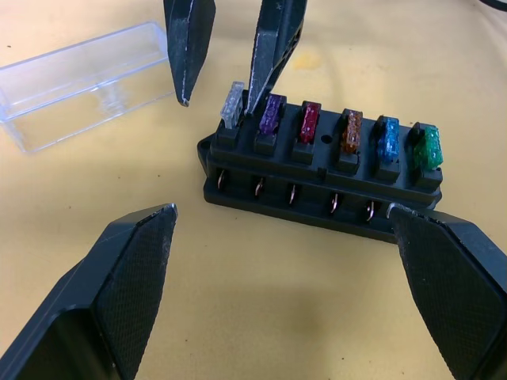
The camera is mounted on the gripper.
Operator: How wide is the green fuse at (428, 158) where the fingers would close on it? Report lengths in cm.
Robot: Around 1.0 cm
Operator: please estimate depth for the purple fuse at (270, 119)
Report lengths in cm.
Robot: Around 12.3 cm
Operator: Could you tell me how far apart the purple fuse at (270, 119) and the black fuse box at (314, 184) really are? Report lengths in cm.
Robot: Around 3.1 cm
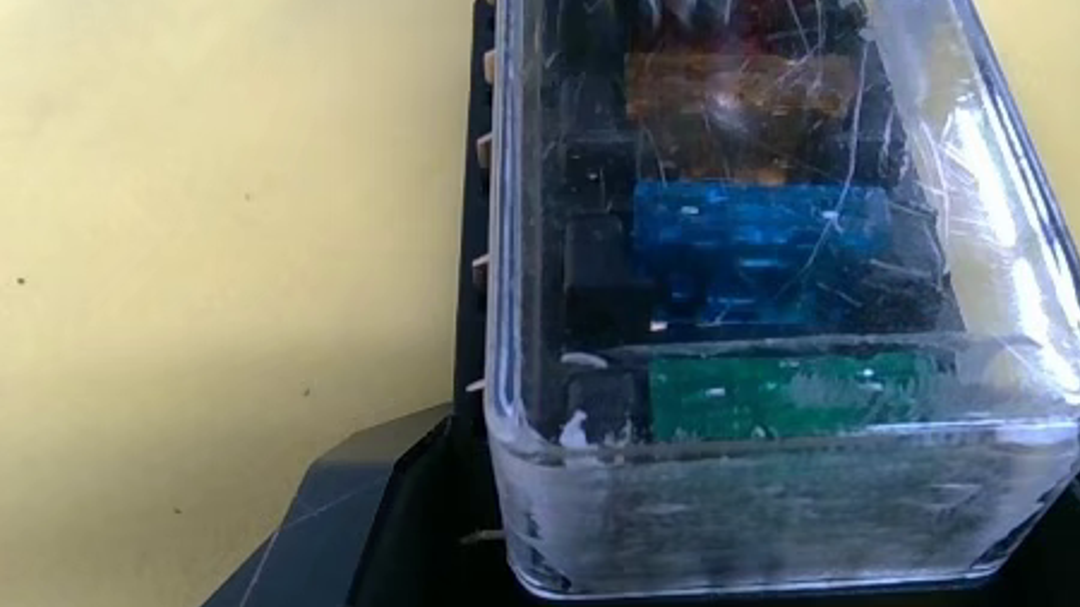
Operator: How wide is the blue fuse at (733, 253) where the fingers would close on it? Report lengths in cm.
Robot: Around 1.8 cm
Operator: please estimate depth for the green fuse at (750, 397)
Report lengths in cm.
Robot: Around 6.2 cm
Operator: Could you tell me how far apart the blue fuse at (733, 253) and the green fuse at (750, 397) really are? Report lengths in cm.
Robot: Around 1.5 cm
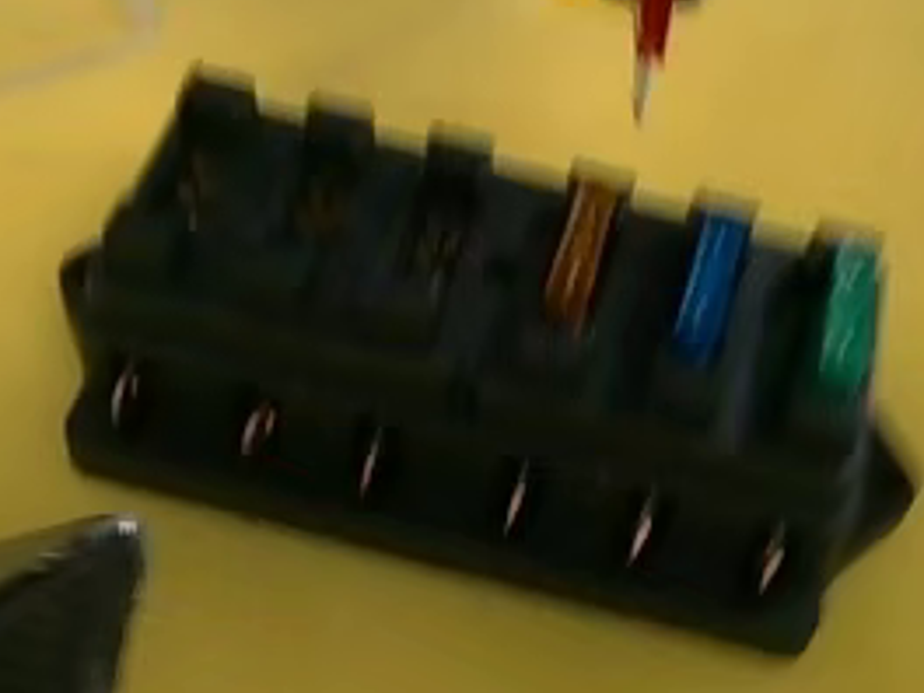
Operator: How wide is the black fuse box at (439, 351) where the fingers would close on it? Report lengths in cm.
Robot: Around 4.9 cm
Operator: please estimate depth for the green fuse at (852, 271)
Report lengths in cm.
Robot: Around 16.1 cm
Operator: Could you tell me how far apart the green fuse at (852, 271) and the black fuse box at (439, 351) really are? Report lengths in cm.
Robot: Around 5.0 cm
